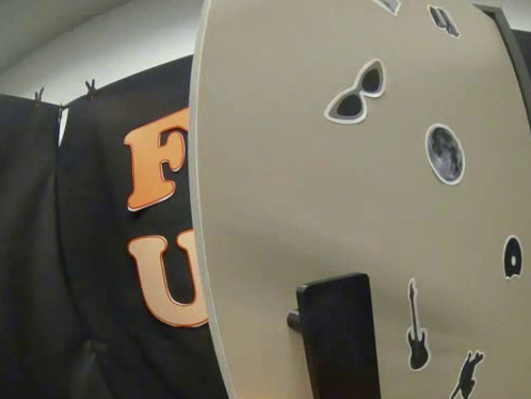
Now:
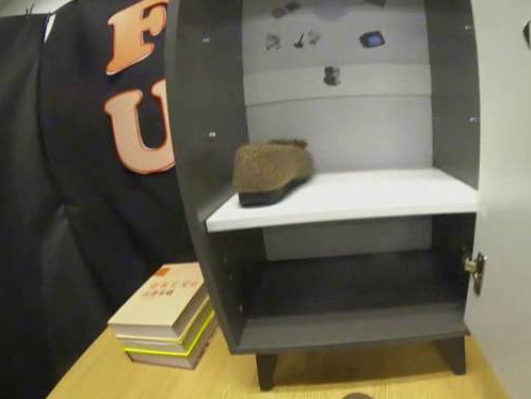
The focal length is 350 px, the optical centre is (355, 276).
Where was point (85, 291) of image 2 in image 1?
out of view
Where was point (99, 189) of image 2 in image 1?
[127, 329]
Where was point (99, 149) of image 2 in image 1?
[125, 288]
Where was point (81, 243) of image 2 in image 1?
[110, 378]
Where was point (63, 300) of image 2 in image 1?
out of view
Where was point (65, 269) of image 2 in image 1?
out of view
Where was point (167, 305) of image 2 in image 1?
out of view
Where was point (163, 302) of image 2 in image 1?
out of view
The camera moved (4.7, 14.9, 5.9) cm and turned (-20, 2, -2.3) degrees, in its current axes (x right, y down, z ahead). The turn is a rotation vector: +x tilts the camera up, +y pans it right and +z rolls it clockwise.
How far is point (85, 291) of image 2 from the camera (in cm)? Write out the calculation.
Match in image 1: out of view, so can't triangulate
Estimated depth ≈ 91.4 cm
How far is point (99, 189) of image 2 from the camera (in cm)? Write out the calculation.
Match in image 1: (127, 329)
Lens distortion: too large to triangulate
Estimated depth ≈ 79.7 cm
